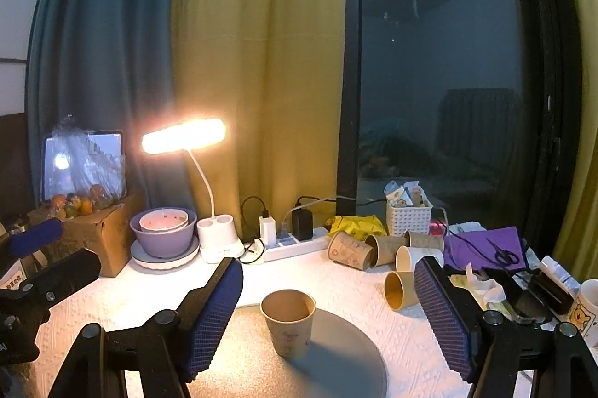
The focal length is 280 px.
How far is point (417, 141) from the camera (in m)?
0.86
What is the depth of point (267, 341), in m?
0.38
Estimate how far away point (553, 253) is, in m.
0.85
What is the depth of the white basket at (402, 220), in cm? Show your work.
Real size: about 10.5 cm
Opposite edges: (386, 218), (430, 221)
Size in pixels = sqrt((430 - 386)^2 + (221 - 218)^2) = 44 px
Distance = focal length * real size / size in pixels = 280 * 10.5 / 44 = 66.8 cm
